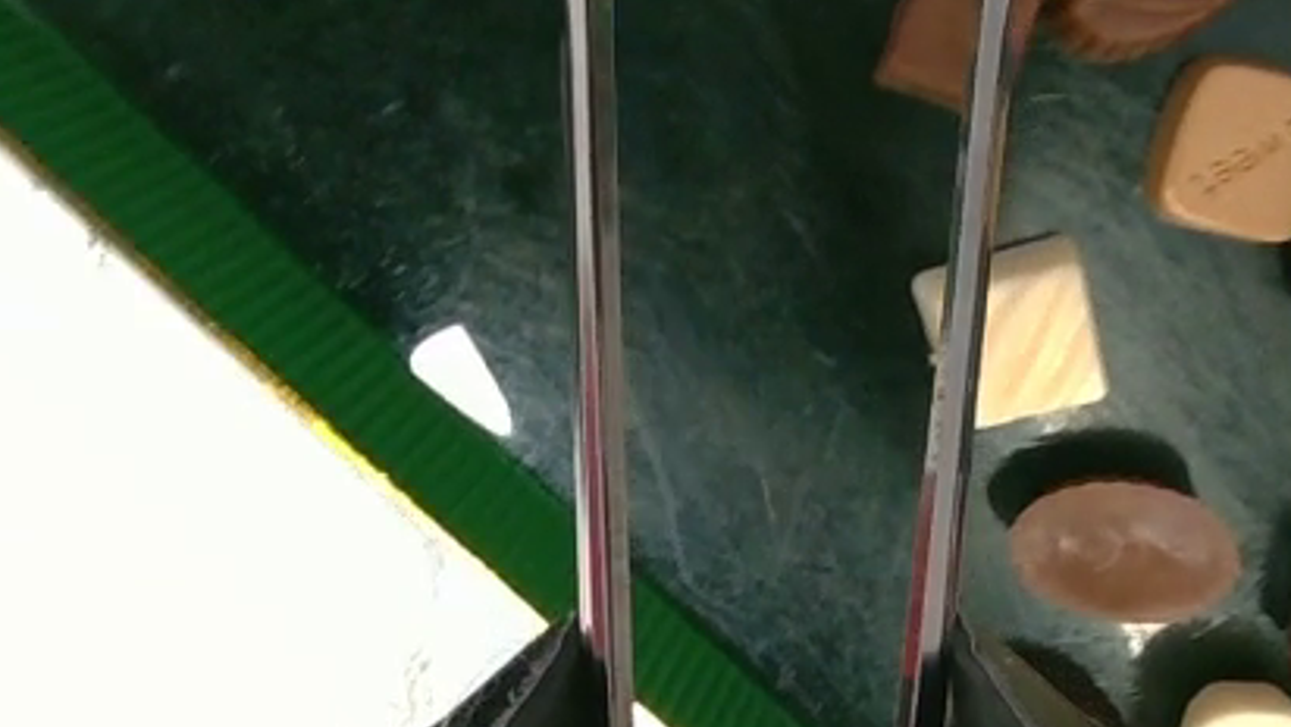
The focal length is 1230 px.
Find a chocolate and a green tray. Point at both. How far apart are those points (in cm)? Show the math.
Chocolate: pixel (1242, 145), depth ≈ 18.7 cm
Green tray: pixel (161, 164), depth ≈ 20.5 cm
Gap in the image plane ≈ 17.5 cm
Depth gap = 20.5 − 18.7 = 1.8 cm
Total distance = √(gap in the image plane² + depth gap²) = √(17.5² + 1.8²) = 17.6 cm
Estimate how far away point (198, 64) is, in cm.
20.5
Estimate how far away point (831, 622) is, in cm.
23.1
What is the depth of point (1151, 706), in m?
0.234
